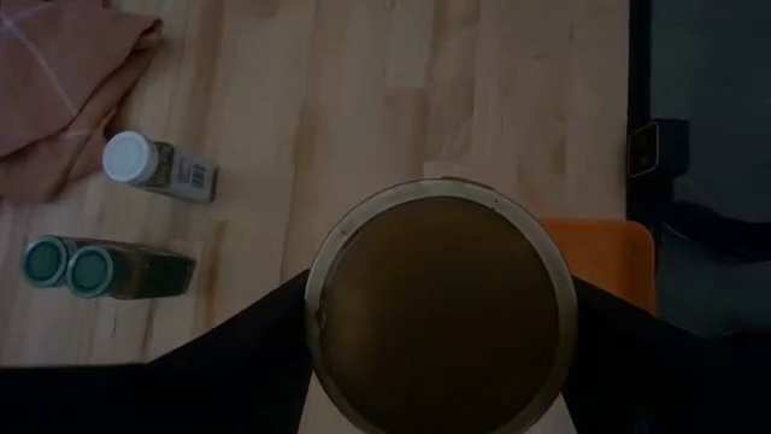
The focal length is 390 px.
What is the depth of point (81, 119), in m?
0.446
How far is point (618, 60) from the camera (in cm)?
38.9
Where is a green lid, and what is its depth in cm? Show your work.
Pixel: (46, 254)
Opposite edges: (45, 236), (45, 286)
Size in the image = 286 - 236 = 50 px
Real size: about 4.2 cm
Distance = focal length * real size / size in the image = 390 * 4.2 / 50 = 32.8 cm
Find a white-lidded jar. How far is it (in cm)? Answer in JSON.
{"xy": [142, 162], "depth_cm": 32.6}
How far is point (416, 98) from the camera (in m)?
0.413
